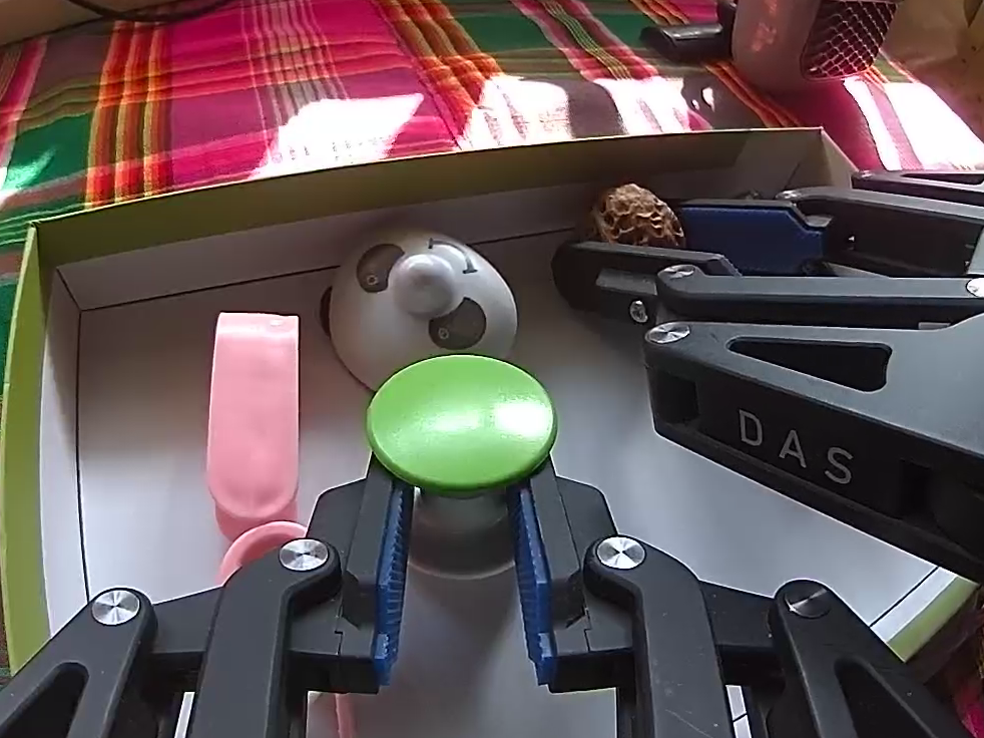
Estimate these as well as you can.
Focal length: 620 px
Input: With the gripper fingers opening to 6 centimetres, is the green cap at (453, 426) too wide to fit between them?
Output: no
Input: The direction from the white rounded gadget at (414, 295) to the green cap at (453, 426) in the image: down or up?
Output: down
